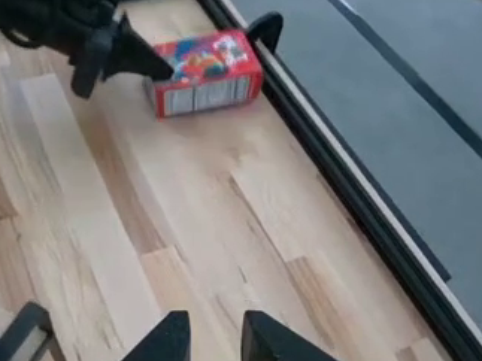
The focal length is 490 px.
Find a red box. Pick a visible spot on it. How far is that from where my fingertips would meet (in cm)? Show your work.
Where the fingertips would meet: at (219, 334), depth ≈ 10.9 cm
Red box: at (217, 78), depth ≈ 54.5 cm
Forward = object depth − fingertip depth = 54.5 − 10.9 = 43.6 cm
Right of the fingertips ≈ 3.9 cm
Down from the fingertips ≈ -21.5 cm
Distance = √(forward² + right² + down²) = √(43.6² + 3.9² + (-21.5)²) = 48.8 cm
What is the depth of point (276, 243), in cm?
48.7
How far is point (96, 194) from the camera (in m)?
0.498
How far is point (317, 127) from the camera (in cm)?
54.8
